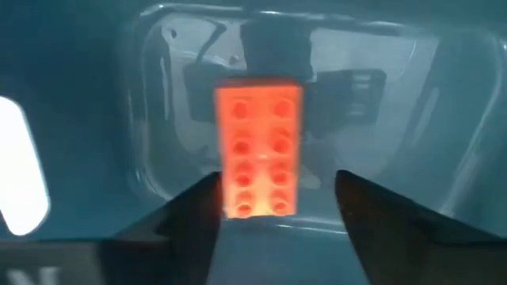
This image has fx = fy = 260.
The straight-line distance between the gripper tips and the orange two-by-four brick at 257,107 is 3.6 cm.
